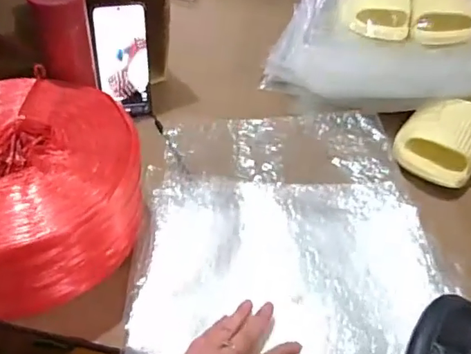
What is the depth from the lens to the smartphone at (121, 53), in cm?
72.0
